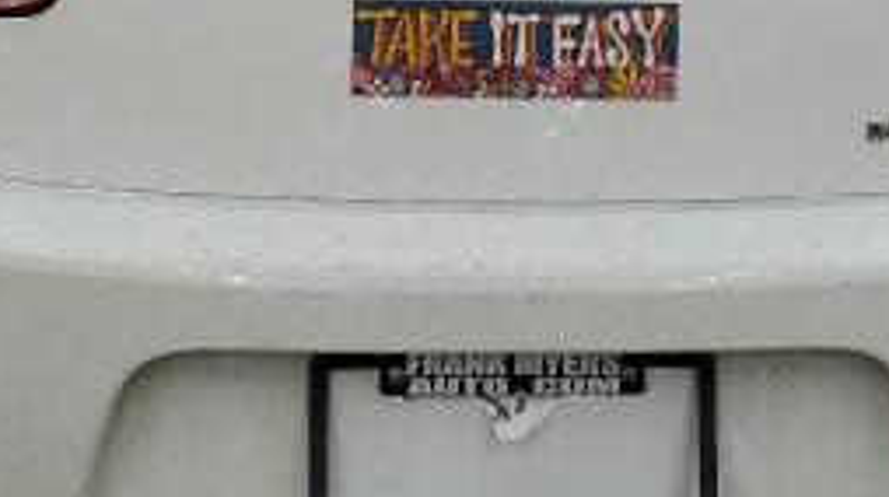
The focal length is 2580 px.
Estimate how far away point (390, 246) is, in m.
2.274
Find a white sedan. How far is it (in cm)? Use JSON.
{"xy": [463, 54], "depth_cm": 229.7}
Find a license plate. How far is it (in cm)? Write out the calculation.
Pixel: (512, 460)
Endpoints: (309, 456), (712, 460)
Apparent size = sqrt((712 - 309)**2 + (460 - 456)**2) = 403 px
Physical size ~ 36.1 cm
Depth = focal length * physical size / apparent size = 2580 * 36.1 / 403 = 231.1 cm
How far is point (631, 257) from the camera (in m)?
2.280
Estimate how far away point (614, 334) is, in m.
2.272
